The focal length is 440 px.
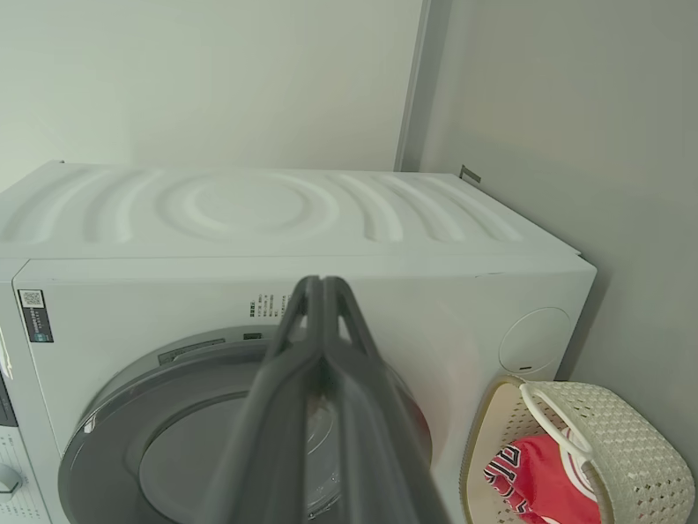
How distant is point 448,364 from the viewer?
1.645 feet

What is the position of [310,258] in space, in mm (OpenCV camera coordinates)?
(-44, -3, 480)

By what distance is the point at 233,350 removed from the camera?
431 millimetres

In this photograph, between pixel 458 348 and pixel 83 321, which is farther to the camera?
pixel 458 348

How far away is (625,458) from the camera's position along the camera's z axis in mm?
397

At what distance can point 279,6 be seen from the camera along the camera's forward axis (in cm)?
83.9

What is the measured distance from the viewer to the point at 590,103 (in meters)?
0.566

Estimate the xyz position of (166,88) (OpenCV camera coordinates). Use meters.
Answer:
(-0.361, -0.341, 0.844)

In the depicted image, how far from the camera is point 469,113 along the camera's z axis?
84.8 centimetres

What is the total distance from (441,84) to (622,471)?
0.807 m

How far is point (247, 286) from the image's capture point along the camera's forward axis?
418 millimetres

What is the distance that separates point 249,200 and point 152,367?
0.318m

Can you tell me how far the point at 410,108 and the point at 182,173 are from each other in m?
0.510

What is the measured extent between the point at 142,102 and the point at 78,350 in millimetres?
606

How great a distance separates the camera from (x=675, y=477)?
402 mm

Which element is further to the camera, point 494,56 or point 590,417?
point 494,56

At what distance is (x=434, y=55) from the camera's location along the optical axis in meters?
0.988

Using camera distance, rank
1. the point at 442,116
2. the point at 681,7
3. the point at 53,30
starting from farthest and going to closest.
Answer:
1. the point at 442,116
2. the point at 53,30
3. the point at 681,7

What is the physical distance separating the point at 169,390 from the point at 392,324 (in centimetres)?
23.7

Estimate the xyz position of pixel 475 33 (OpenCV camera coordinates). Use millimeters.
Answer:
(228, -416, 841)

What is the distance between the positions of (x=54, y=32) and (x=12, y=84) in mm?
128

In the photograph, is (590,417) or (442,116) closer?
(590,417)

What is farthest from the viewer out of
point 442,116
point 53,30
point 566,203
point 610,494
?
point 442,116
